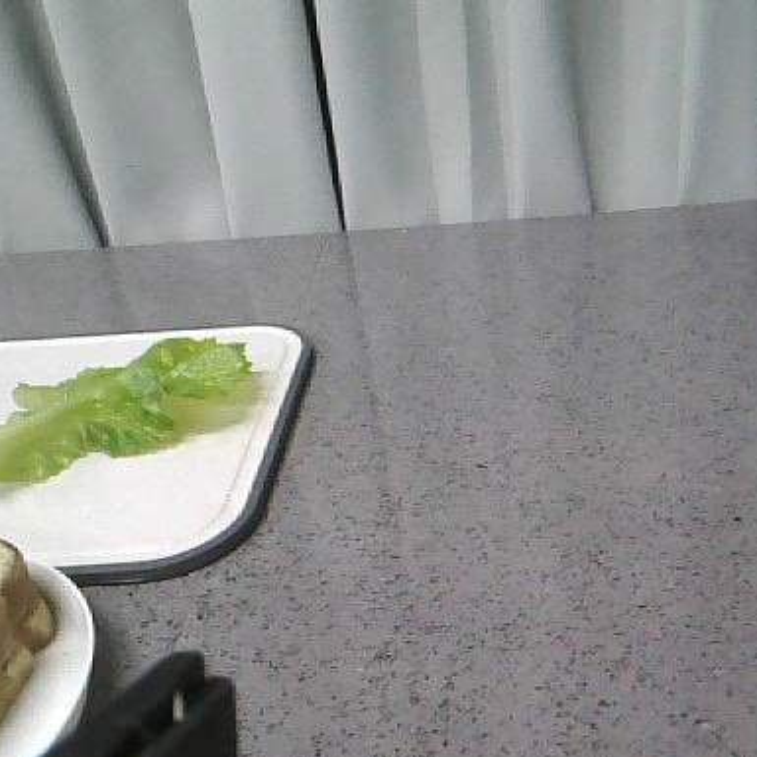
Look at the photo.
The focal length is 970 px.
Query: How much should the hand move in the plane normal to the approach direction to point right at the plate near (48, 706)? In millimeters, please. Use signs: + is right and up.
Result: -160, -138
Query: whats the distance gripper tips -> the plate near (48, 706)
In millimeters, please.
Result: 288
